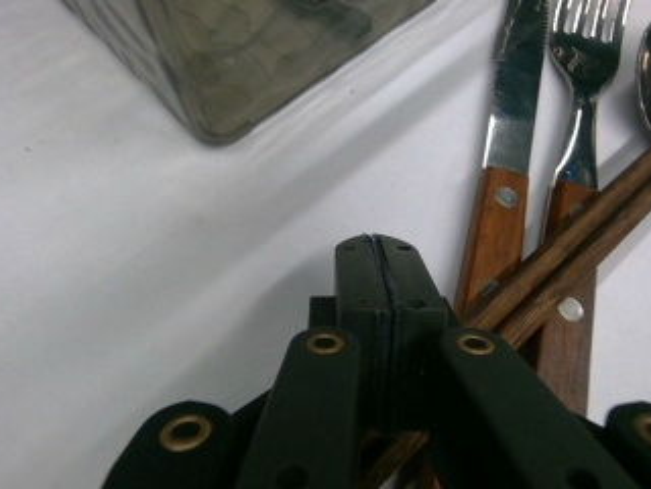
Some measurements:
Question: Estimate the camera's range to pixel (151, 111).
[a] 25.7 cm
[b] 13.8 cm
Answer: b

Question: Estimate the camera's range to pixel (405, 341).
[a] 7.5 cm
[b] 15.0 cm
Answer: a

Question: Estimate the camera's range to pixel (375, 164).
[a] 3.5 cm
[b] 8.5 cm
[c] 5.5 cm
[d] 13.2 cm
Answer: d

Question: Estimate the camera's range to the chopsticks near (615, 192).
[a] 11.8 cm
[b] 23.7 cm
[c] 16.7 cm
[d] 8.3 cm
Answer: a

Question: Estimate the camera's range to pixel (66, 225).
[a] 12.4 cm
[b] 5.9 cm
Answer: a

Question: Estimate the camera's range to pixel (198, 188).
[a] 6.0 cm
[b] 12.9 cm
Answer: b

